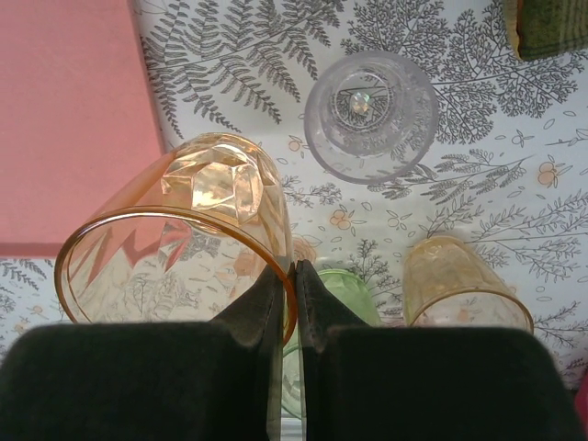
**What depth would a depth sensor at the camera report for the point at (442, 412)?
1: 0.10 meters
2: 0.03 meters
3: 0.05 meters**
2

**What's the range from the camera to the point at (138, 72)?
1: 0.16 meters
2: 0.35 meters
3: 0.24 meters**
3

**At what distance from the camera does the point at (10, 206) appear?
1: 0.30 meters
2: 0.43 meters**
1

**The point at (77, 209) or the point at (356, 147), which one's closer?
1: the point at (77, 209)
2: the point at (356, 147)**
2

**i need the depth for the point at (67, 125)
1: 0.53 meters
2: 0.13 meters
3: 0.26 meters**
3

**From the camera, how far is the point at (20, 126)?
1: 0.07 meters
2: 0.26 meters
3: 0.17 meters
4: 0.11 meters**
2

